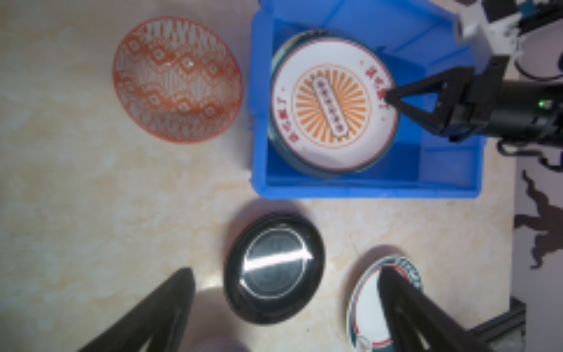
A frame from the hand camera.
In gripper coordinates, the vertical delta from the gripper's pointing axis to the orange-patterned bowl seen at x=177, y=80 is 7.1 cm up.
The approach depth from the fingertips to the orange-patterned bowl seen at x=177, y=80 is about 19.7 cm.
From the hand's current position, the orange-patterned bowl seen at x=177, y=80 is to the left.
